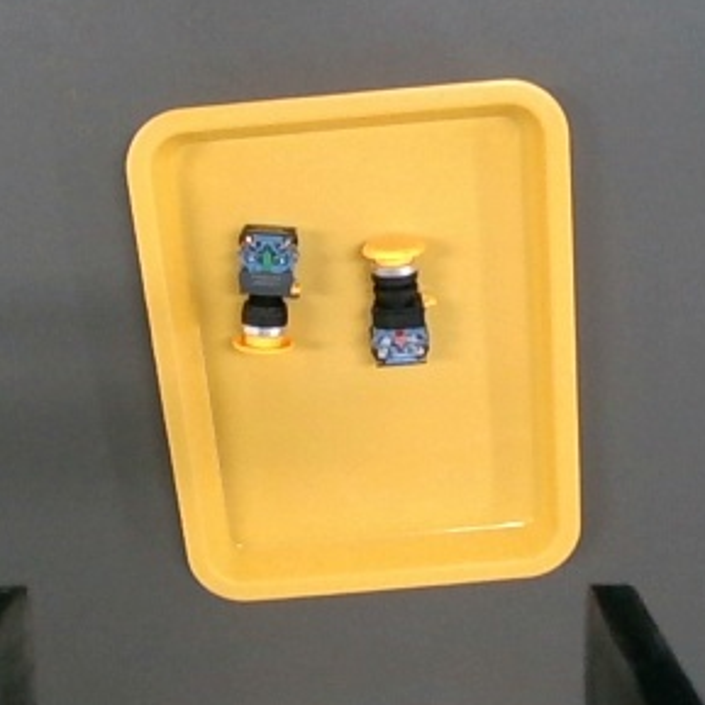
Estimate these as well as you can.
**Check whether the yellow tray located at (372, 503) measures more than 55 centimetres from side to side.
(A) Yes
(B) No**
(B) No

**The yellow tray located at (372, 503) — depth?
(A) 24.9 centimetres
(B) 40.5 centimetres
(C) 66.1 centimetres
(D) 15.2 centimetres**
(C) 66.1 centimetres

